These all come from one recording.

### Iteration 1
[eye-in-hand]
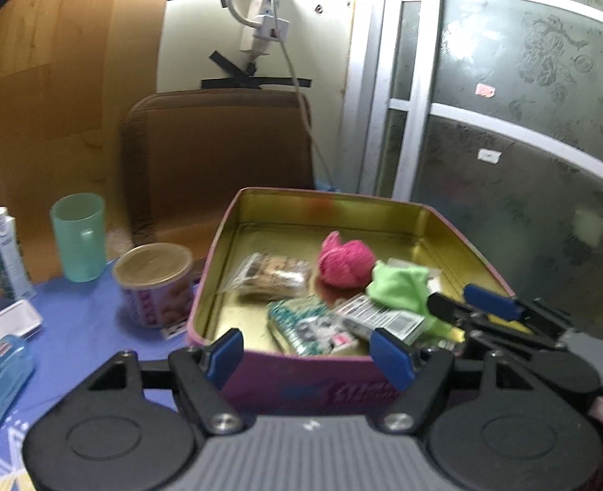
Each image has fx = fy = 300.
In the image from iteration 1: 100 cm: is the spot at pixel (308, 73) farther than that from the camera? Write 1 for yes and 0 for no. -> 0
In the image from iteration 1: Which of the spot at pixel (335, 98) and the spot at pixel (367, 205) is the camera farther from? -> spot at pixel (335, 98)

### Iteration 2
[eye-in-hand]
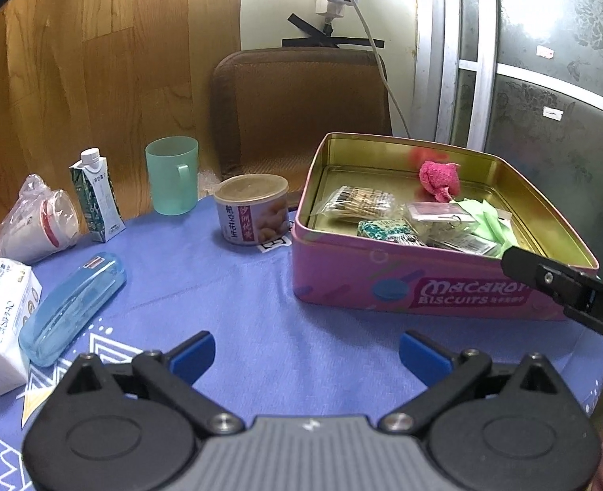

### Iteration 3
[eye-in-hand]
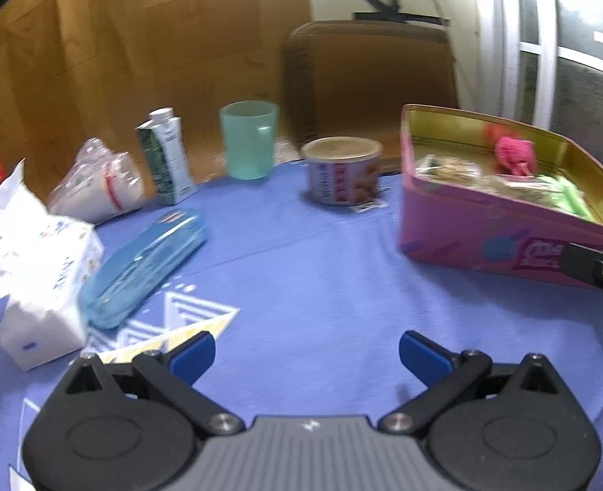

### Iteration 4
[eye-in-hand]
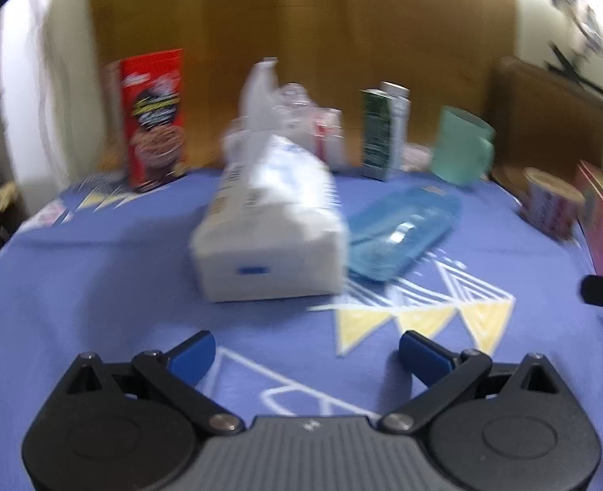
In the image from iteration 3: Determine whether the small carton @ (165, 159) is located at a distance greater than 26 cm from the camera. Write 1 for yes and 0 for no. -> 1
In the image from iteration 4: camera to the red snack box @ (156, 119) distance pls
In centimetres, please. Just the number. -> 33.2
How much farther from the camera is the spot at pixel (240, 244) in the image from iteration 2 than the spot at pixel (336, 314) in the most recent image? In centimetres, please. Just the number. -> 15.1
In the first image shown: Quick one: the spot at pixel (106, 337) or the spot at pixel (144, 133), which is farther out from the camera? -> spot at pixel (144, 133)
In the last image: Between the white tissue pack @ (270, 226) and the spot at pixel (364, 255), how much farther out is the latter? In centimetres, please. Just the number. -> 4.0
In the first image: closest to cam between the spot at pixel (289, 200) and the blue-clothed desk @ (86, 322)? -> blue-clothed desk @ (86, 322)
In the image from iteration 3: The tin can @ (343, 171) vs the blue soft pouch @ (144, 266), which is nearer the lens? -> blue soft pouch
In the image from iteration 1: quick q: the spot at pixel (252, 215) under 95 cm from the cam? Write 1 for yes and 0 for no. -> 1
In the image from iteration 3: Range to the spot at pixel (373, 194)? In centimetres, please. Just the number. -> 31.7
